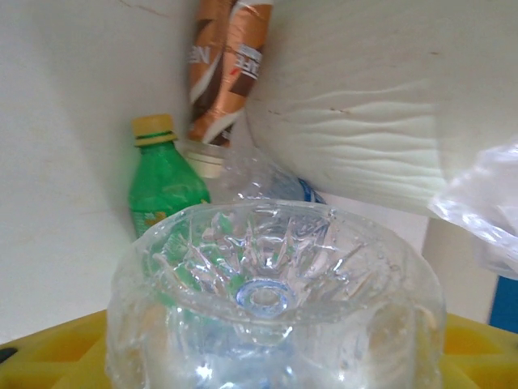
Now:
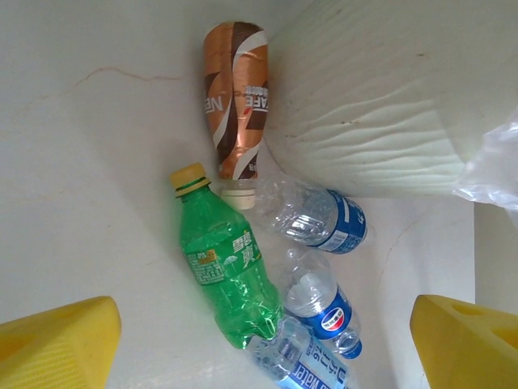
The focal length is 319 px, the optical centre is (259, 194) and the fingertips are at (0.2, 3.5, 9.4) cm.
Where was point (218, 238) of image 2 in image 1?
[172, 201]
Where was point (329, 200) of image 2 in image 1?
[297, 189]
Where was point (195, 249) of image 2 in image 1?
[143, 208]
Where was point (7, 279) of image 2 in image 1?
out of view
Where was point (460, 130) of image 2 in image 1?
[451, 144]
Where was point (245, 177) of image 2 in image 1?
[216, 143]
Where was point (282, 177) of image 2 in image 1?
[254, 153]
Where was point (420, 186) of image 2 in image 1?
[393, 194]
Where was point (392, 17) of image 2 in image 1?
[415, 5]
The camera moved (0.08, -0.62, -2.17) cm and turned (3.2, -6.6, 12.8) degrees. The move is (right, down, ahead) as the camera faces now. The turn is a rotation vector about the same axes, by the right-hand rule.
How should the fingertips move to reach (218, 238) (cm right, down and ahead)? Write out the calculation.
In image 1: (172, 201)
Lens distortion: small
Corrected for the turn = (172, 201) rotated by (-3.2, 6.6, -12.8) degrees = (215, 233)
Shift in y = 233 - 238 = -5 px, too small to triangulate
Depth by eye ≈ 25.1 cm
Right of the camera = (x - centre x) * depth / focal length = (218 - 259) * 25.1 / 319 = -3.2 cm
Down from the camera = (y - centre y) * depth / focal length = (238 - 194) * 25.1 / 319 = 3.5 cm
Offset = (right, down, depth) - fingertips = (-3.2, 3.5, 25.1) - (0.2, 3.5, 9.4) = (-3.4, 0.0, 15.7) cm
Is that point where the fingertips would close? no
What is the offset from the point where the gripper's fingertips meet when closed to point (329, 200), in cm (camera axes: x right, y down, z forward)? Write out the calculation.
In image 1: (297, 189)
Lens distortion: small
Corrected for the turn = (297, 189) rotated by (-3.2, 6.6, -12.8) degrees = (335, 194)
Shift in x = 335 - 329 = 6 px, too small to triangulate
Depth by eye ≈ 32.2 cm
Right of the camera = (x - centre x) * depth / focal length = (329 - 259) * 32.2 / 319 = 7.1 cm
Down from the camera = (y - centre y) * depth / focal length = (200 - 194) * 32.2 / 319 = 0.6 cm
Offset = (right, down, depth) - fingertips = (7.1, 0.6, 32.2) - (0.2, 3.5, 9.4) = (6.9, -2.9, 22.8) cm
Is that point where the fingertips would close? no
